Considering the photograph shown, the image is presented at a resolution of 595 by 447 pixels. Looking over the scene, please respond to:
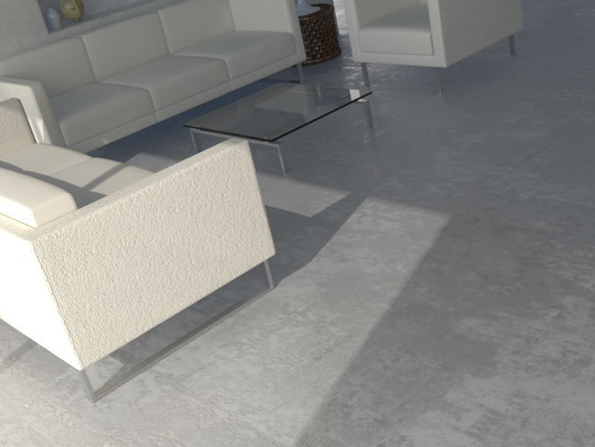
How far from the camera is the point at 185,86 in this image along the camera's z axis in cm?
478

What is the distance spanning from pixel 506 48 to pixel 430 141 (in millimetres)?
1610

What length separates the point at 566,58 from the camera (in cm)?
475

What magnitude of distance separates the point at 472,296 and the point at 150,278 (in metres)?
1.05

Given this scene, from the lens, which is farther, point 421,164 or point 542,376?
point 421,164

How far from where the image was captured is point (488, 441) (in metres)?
1.98

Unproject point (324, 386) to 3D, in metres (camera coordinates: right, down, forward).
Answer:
(0.08, 0.48, 2.33)

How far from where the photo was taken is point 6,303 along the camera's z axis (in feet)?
8.75

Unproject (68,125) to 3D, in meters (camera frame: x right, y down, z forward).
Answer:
(-1.23, -0.52, 4.35)

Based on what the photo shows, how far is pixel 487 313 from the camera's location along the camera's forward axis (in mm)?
2492

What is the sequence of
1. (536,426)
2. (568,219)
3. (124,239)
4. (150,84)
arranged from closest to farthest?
(536,426)
(124,239)
(568,219)
(150,84)

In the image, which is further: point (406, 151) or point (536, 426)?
point (406, 151)

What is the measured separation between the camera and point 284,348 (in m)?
2.56

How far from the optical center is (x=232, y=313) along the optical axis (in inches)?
111

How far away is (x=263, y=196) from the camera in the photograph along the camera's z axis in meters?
3.76

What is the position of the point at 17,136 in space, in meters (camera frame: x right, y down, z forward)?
(-1.37, -0.42, 3.98)

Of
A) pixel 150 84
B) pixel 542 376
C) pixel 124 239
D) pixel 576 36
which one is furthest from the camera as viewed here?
pixel 576 36

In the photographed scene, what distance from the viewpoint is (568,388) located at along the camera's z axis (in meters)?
2.09

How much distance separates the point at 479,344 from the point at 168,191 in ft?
3.48

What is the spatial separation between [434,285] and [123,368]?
1087 mm

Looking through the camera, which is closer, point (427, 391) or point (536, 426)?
point (536, 426)

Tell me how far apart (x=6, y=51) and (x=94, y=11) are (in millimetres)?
773

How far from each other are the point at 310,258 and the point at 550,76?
2216 mm
